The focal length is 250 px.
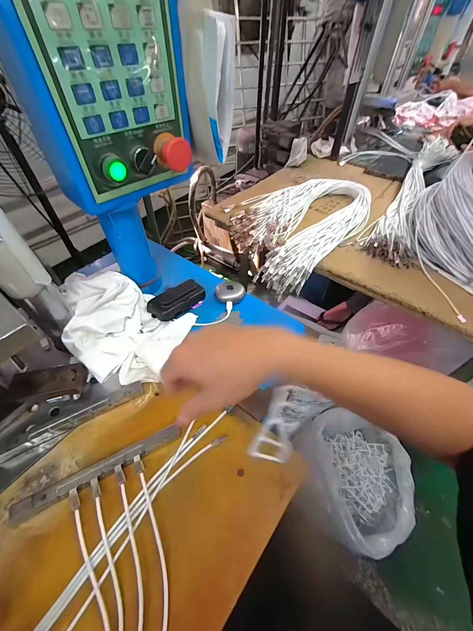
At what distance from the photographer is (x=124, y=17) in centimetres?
24.4

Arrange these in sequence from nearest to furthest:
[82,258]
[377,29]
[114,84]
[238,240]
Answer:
[114,84] < [238,240] < [377,29] < [82,258]

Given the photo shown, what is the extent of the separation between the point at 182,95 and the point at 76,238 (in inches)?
52.29

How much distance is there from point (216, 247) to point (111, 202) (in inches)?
50.37

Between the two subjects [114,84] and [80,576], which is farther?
[114,84]

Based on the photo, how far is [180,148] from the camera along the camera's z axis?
324mm

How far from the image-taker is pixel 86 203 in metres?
0.309

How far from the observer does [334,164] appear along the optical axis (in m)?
0.968

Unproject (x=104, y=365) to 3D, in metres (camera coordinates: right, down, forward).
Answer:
(-0.196, 0.075, 0.378)

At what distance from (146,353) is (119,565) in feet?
0.774

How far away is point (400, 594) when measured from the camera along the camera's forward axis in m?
0.765

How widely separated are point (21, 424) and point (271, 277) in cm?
50.6

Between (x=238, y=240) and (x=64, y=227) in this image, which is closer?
(x=238, y=240)

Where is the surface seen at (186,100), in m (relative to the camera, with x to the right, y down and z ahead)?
(-0.064, -0.278, 0.329)

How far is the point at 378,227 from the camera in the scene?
25.91 inches

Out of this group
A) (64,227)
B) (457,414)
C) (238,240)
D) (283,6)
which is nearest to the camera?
(457,414)

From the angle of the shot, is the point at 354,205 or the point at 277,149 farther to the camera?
the point at 277,149

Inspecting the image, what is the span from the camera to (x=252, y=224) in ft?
2.185

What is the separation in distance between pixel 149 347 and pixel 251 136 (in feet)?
4.745

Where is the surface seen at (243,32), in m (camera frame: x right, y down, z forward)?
(0.048, -1.993, 1.788)

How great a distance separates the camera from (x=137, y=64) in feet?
0.887

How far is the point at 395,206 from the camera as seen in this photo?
0.712 m

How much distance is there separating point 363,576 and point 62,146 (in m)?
1.289
